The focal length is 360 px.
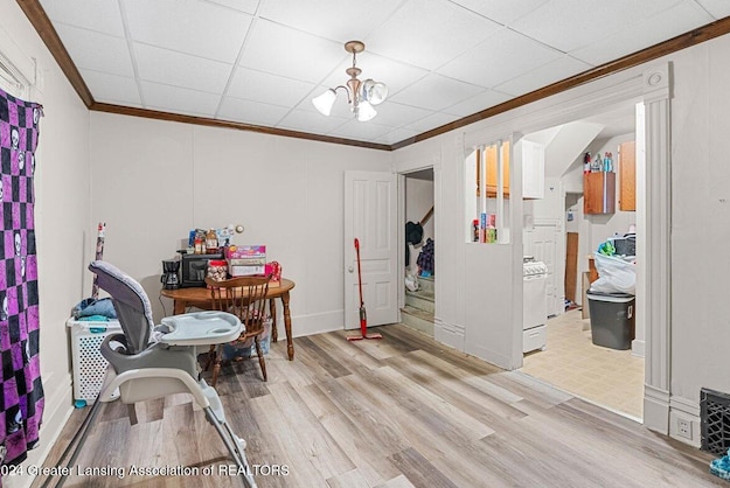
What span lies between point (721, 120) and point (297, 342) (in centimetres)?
389

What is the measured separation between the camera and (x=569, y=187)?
536 cm

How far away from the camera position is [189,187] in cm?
367

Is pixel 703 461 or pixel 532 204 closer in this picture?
pixel 703 461

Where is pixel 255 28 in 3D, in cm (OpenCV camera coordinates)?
(-62, -123, 203)

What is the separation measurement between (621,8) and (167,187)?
3.77 m

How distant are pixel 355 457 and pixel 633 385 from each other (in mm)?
2454

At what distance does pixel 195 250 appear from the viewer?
138 inches

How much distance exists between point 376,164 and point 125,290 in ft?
12.2

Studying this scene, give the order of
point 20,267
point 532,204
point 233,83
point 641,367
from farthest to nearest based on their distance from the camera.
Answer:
point 532,204
point 641,367
point 233,83
point 20,267

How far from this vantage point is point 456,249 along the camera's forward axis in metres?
3.87

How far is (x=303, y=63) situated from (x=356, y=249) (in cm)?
246

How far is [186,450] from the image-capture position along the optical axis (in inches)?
82.5

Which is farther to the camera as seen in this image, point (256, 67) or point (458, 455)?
point (256, 67)

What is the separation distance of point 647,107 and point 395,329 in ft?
10.9

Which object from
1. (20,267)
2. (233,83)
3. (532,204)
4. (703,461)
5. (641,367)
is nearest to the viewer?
(20,267)

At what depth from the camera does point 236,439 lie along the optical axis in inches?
72.4

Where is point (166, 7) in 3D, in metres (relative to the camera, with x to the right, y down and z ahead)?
(-1.03, -1.22, 1.85)

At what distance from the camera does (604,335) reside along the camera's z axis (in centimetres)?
391

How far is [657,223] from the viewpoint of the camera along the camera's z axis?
2.28 metres

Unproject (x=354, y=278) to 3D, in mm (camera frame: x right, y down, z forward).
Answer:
(-134, 439, 4571)

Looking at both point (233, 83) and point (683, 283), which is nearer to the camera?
point (683, 283)

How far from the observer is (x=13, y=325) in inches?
59.6
